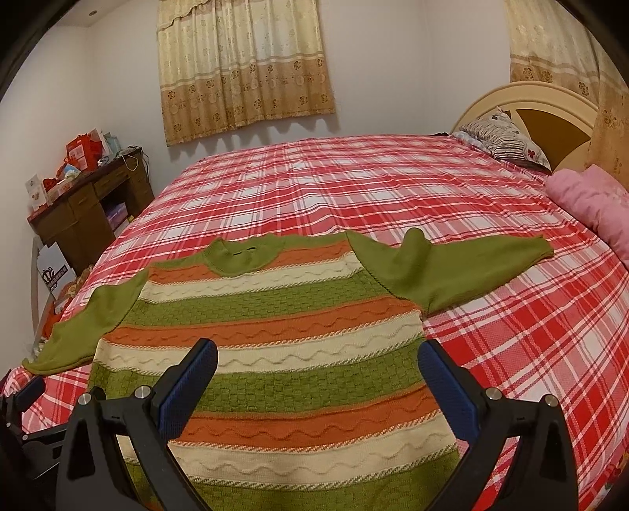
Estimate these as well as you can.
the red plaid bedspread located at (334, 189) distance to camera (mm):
555
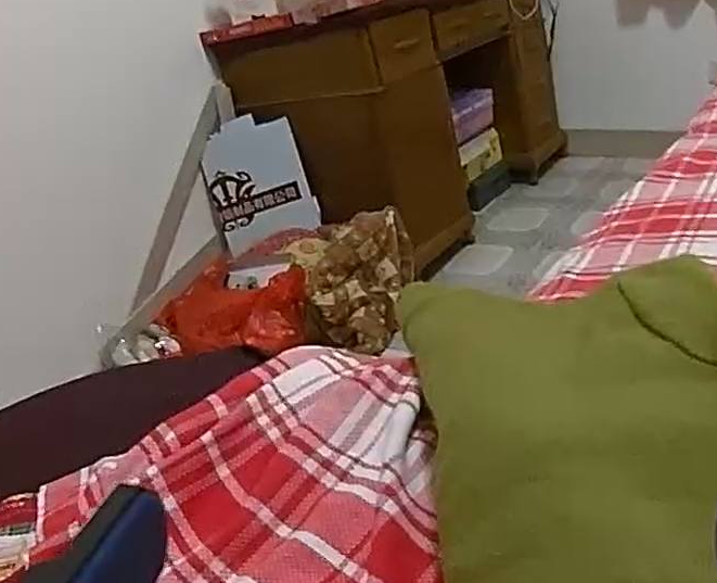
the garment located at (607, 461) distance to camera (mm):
239
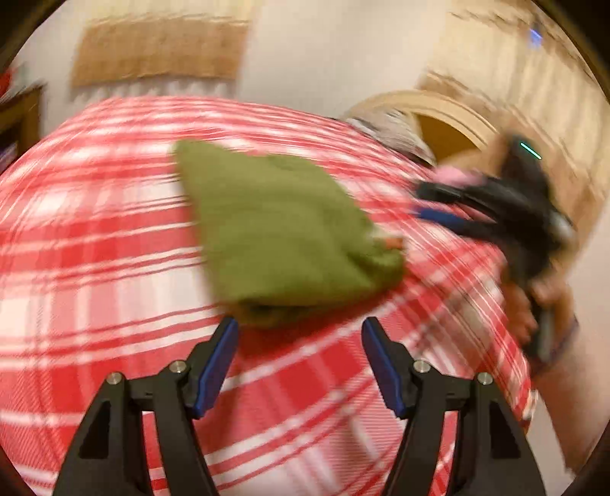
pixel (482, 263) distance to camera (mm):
451
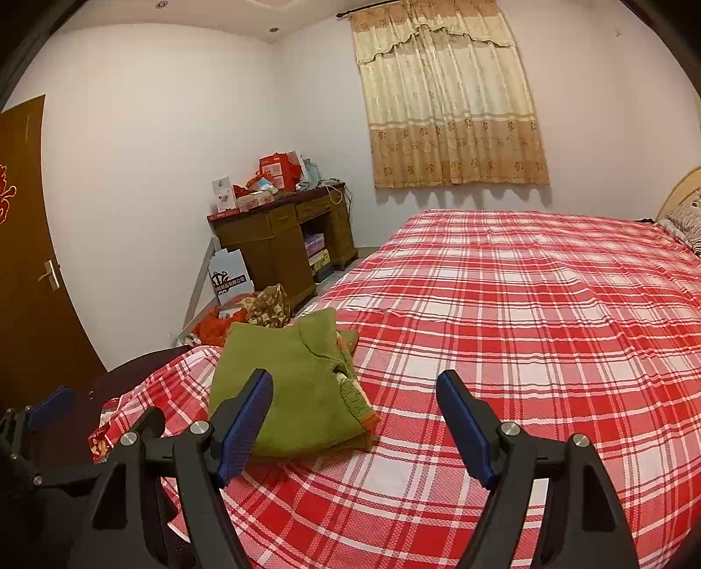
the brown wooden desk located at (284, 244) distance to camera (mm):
1657
